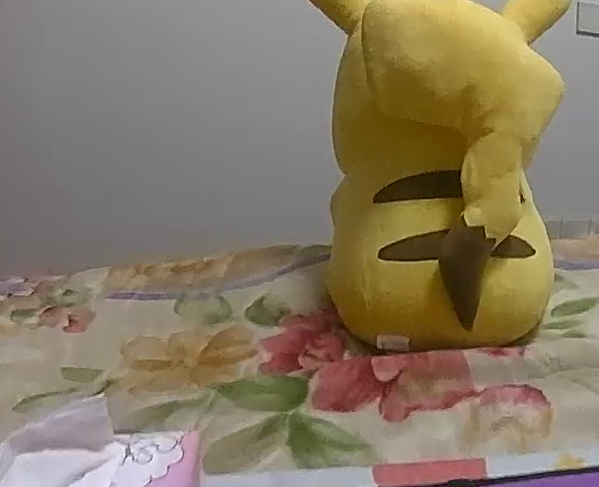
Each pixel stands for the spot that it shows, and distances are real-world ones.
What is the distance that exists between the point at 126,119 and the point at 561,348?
1.301 meters

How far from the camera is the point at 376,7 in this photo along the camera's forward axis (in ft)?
1.929

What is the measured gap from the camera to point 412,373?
0.580m

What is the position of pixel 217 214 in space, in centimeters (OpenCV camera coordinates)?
(-21.4, -7.9, 168.3)

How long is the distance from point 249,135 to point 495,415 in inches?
48.40

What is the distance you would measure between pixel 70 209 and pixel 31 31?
1.616 ft

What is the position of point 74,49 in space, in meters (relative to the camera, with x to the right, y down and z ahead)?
(-0.591, -0.519, 1.559)

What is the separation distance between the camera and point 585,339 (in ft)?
2.082

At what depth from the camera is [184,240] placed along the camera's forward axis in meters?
1.702

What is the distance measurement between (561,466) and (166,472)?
26.6cm

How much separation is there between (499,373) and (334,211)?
261 mm

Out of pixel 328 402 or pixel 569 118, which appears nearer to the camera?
pixel 328 402

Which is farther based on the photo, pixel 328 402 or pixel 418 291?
pixel 418 291

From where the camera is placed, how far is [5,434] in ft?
1.703

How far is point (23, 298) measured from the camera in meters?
0.819

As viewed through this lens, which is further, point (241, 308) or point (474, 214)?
point (241, 308)

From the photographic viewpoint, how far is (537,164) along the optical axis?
1679 millimetres

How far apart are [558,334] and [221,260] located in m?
0.479

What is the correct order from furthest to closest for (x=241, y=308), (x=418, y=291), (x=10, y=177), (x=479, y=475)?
1. (x=10, y=177)
2. (x=241, y=308)
3. (x=418, y=291)
4. (x=479, y=475)

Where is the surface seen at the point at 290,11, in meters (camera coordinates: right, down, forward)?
(-0.045, -0.582, 1.557)

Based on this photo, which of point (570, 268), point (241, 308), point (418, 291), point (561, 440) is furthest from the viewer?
point (570, 268)

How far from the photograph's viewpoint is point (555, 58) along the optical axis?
1.602m

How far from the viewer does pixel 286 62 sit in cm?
158.8
